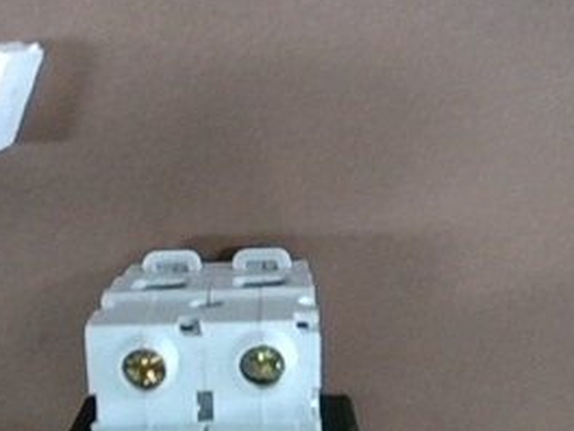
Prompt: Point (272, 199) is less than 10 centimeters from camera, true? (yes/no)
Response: no

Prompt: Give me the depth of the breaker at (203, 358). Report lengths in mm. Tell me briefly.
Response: The camera sees the breaker at (203, 358) at a depth of 136 millimeters.

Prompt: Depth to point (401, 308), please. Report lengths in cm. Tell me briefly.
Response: Point (401, 308) sits 17.4 centimeters from the camera.

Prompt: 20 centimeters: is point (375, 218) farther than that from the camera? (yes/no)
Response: no

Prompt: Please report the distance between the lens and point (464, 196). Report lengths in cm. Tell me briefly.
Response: Measured from the camera, point (464, 196) is 16.8 centimeters away.

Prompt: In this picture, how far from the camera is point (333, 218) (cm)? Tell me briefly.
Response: The camera is separated from point (333, 218) by 16.9 centimeters.

